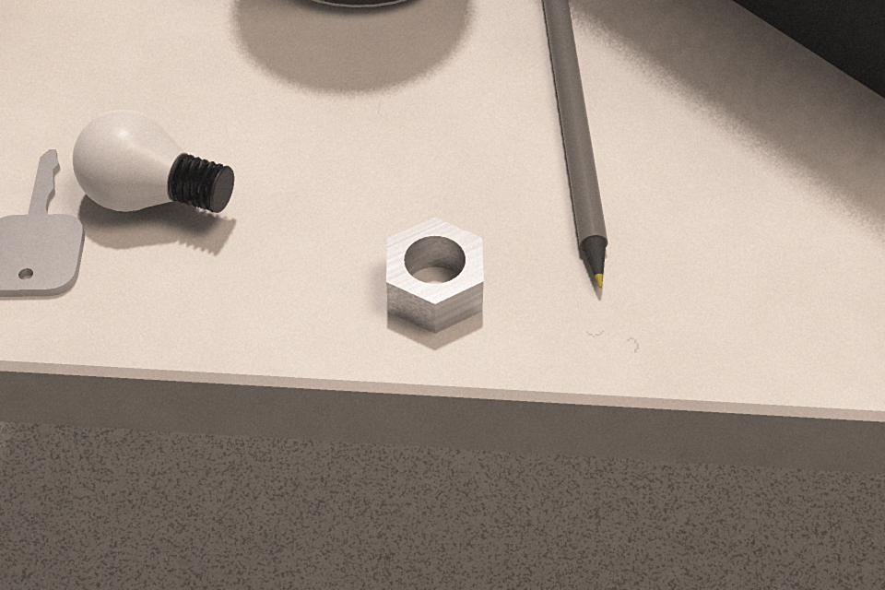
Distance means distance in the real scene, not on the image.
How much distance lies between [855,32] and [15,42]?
0.861 ft

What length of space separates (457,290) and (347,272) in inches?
1.47

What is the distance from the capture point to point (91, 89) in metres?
0.423

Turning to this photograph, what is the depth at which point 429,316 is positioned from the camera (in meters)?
0.361

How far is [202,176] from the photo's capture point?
373 millimetres

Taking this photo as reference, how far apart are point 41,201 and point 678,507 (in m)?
0.930

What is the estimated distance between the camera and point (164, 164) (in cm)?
37.4

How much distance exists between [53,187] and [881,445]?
24.2 centimetres

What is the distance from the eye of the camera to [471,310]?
0.367 metres

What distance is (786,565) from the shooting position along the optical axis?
1200mm

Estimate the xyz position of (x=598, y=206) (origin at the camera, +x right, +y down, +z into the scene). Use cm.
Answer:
(4.4, -2.5, 38.4)

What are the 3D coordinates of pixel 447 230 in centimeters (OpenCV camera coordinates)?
(0.1, -1.7, 37.0)

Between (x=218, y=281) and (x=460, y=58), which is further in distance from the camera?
(x=460, y=58)

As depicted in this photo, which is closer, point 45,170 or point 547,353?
point 547,353

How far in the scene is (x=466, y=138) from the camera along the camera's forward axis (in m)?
0.410

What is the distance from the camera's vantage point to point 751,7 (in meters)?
0.442

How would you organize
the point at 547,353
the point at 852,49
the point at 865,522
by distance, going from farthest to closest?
the point at 865,522
the point at 852,49
the point at 547,353
